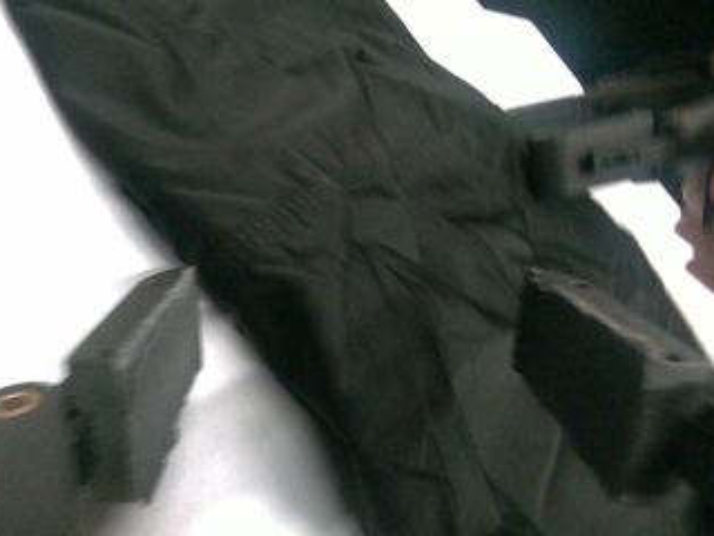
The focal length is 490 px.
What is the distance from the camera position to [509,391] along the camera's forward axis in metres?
0.132

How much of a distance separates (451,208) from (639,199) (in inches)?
9.65

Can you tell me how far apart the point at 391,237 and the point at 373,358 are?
1.82 inches

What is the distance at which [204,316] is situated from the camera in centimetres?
9.5

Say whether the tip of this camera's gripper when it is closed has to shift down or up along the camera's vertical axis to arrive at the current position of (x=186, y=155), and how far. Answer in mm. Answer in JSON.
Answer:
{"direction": "up", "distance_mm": 34}

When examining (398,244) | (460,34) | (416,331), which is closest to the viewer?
(416,331)

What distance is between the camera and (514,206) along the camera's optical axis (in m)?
0.188

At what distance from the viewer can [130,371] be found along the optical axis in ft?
0.191

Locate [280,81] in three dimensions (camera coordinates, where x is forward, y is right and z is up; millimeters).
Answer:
(150, -24, 58)

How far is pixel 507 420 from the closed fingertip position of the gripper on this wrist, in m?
0.048

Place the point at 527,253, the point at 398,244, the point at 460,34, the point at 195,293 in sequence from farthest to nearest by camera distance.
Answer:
1. the point at 460,34
2. the point at 527,253
3. the point at 398,244
4. the point at 195,293

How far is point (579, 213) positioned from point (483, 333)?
0.350 feet

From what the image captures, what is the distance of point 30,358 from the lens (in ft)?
0.275

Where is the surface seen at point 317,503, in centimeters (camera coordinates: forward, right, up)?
(10.5, -0.9, -5.1)

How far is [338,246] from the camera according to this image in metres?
0.105

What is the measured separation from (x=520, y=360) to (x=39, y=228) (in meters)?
0.102

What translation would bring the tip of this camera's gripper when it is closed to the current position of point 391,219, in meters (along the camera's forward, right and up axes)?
(0.025, 0.010, 0.021)

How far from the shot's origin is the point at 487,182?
0.183m

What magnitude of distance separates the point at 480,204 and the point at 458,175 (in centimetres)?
1.3

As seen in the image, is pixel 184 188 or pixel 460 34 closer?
pixel 184 188

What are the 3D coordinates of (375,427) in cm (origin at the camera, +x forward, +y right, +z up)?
(9.3, 0.3, -3.0)

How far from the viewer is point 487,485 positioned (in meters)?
0.105

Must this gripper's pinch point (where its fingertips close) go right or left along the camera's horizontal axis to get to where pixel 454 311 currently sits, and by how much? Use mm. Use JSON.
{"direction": "right", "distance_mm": 24}

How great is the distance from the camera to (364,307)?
0.102 m

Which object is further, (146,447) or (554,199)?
(554,199)

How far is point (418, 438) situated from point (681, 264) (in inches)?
12.03

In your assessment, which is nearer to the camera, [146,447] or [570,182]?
[146,447]
